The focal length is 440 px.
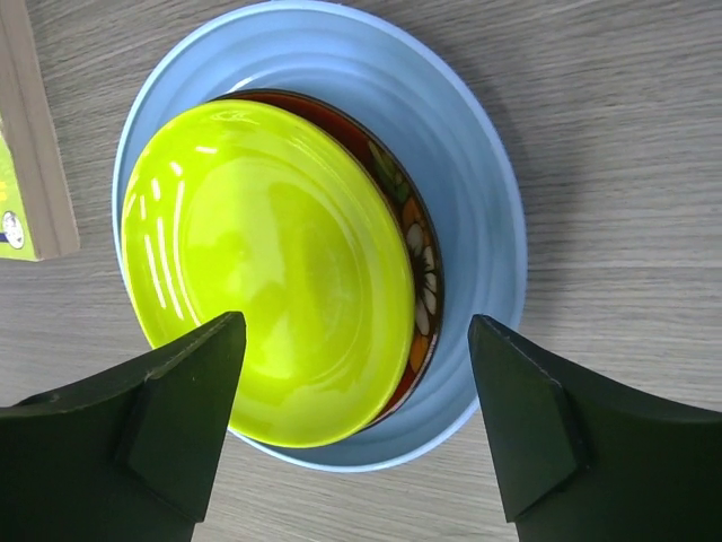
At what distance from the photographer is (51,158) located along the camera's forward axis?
0.262 meters

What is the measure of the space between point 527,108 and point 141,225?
0.536ft

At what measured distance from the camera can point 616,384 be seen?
0.089 meters

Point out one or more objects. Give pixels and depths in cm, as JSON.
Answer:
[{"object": "lime green plate", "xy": [260, 260], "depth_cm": 18.3}]

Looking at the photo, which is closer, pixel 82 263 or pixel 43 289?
pixel 82 263

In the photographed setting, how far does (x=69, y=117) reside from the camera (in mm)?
254

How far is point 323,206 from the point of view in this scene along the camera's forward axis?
6.40 inches

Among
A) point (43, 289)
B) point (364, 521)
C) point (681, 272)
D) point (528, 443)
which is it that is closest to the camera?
point (528, 443)

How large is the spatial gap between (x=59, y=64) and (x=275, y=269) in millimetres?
189

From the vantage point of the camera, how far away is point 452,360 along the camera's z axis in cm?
17.5

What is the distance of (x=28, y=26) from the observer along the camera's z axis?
0.247 meters

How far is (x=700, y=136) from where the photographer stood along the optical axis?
0.457ft

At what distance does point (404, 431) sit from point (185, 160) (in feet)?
0.472

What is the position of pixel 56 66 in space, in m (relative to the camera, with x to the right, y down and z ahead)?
(-0.173, -0.116, 0.247)

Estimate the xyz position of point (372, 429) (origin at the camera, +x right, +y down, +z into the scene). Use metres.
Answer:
(0.005, 0.072, 0.199)

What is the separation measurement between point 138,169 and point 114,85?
0.295 ft

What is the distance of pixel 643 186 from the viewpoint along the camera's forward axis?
14.9cm

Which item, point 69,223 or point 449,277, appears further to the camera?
point 69,223
